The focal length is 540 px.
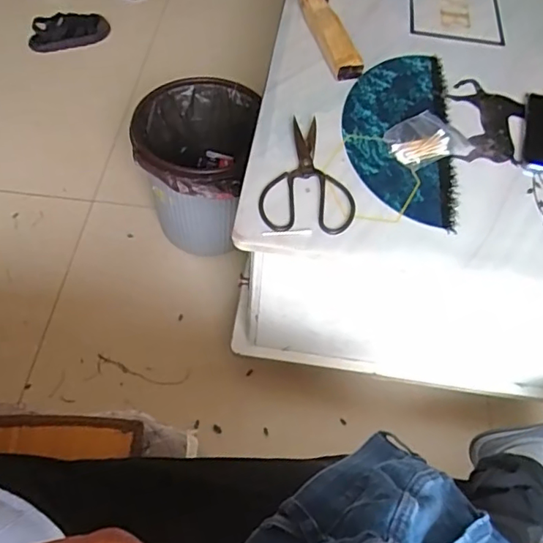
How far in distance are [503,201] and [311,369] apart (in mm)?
440

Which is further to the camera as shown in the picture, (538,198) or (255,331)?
(255,331)

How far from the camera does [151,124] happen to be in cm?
97.8

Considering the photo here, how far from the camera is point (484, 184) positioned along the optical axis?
0.723 metres

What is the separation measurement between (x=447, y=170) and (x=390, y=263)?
17.5 cm

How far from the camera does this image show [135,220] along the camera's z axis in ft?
3.733

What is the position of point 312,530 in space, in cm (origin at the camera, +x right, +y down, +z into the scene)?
(3.2, 20.0, 42.0)

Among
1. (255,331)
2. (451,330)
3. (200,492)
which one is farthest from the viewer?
(255,331)

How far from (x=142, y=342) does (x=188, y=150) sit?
39.8 centimetres

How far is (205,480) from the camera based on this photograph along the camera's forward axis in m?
0.464

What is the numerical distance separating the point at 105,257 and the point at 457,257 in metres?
0.703

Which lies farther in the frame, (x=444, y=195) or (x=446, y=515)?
(x=444, y=195)

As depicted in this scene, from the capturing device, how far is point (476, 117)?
31.60 inches

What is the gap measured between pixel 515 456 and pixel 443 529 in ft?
1.055

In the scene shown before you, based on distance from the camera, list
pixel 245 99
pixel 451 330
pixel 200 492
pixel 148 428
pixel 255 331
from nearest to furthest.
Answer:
pixel 200 492 → pixel 148 428 → pixel 451 330 → pixel 255 331 → pixel 245 99

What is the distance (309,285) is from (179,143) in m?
0.509

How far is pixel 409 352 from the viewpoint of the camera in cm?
84.3

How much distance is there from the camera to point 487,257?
0.645m

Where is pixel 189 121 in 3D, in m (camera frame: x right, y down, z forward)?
(-0.157, -0.289, 1.045)

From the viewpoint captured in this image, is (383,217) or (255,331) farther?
(255,331)

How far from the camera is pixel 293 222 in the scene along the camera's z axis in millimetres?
652

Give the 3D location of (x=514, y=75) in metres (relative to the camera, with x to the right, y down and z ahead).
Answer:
(0.388, -0.314, 0.868)

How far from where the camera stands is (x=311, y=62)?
83.9 centimetres
